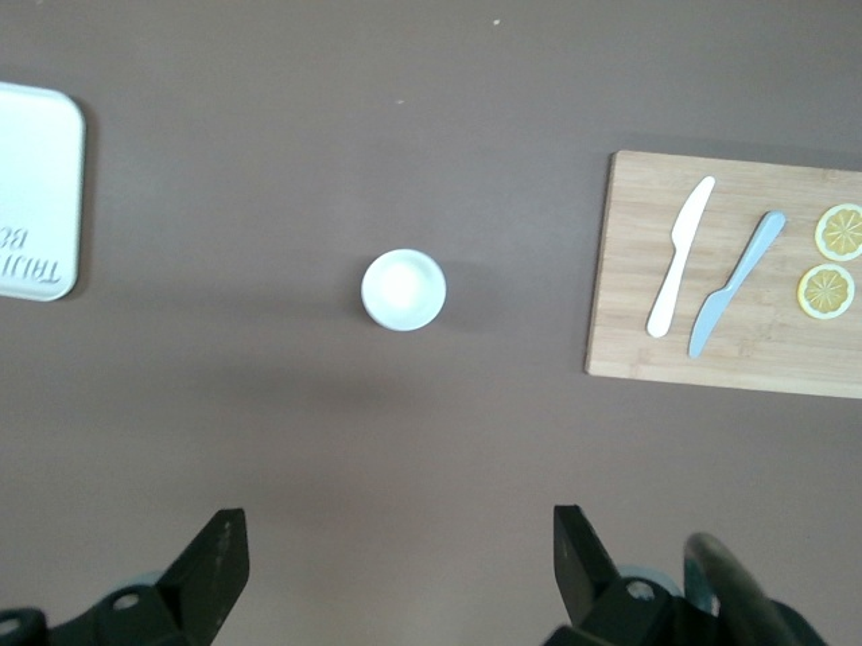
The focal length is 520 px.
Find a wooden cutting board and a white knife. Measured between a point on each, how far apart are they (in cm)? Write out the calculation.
Wooden cutting board: at (764, 346), depth ≈ 55.9 cm
White knife: at (687, 222), depth ≈ 54.2 cm
Difference in the image plane ≈ 16.0 cm
Depth difference = 55.9 - 54.2 = 1.7 cm
Straight-line distance = √(difference in the image plane² + depth difference²) = √(16.0² + 1.7²) = 16.1 cm
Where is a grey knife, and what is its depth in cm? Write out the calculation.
Pixel: (771, 225)
Opposite edges: (688, 348), (778, 211)
Apparent size = √((778 - 688)² + (348 - 211)²) = 164 px
Real size ≈ 16.9 cm
Distance from the camera = focal length × real size / apparent size = 520 × 16.9 / 164 = 53.6 cm
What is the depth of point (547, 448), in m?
0.59
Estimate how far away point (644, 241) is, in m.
0.55
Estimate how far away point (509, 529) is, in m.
0.60
